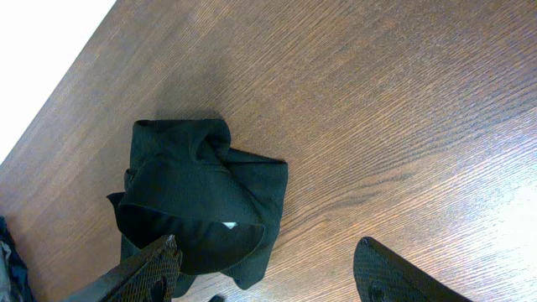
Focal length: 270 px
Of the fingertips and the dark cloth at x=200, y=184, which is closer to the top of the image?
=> the dark cloth at x=200, y=184
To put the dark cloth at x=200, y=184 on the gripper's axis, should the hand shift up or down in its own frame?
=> down
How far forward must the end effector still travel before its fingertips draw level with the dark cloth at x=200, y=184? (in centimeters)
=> 18.6 centimeters
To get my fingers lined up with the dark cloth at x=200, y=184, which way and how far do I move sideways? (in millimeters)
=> left by 74 millimeters
